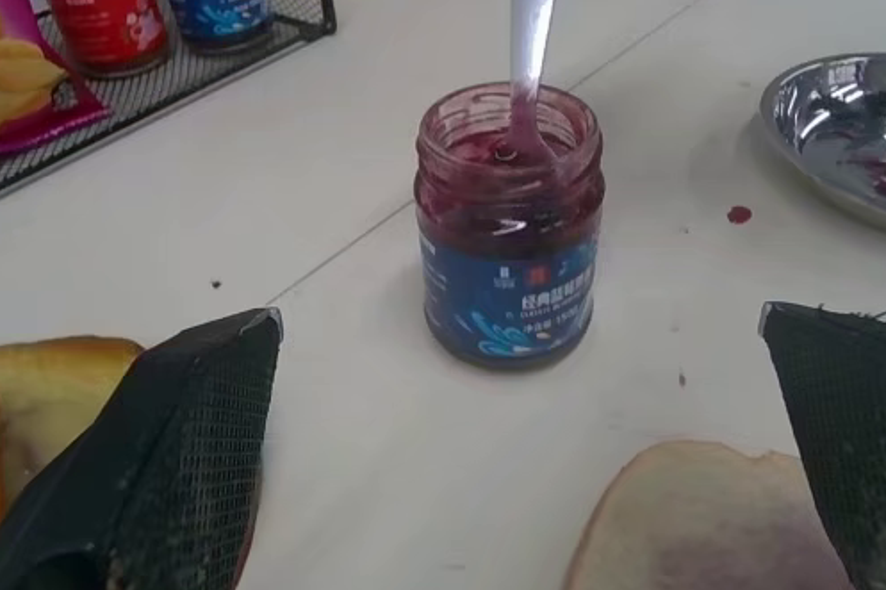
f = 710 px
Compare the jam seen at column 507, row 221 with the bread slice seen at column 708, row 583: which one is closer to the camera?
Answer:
Of the jam seen at column 507, row 221 and the bread slice seen at column 708, row 583, the camera is closer to the bread slice.
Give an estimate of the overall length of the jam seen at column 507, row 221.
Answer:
The longest side of the jam seen at column 507, row 221 is approximately 3.5 inches.
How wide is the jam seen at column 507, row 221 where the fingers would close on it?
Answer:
The jam seen at column 507, row 221 is roughly 2.1 inches across.
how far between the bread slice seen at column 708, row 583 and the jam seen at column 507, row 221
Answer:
Going straight from the bread slice seen at column 708, row 583 to the jam seen at column 507, row 221 covers 4.1 inches.
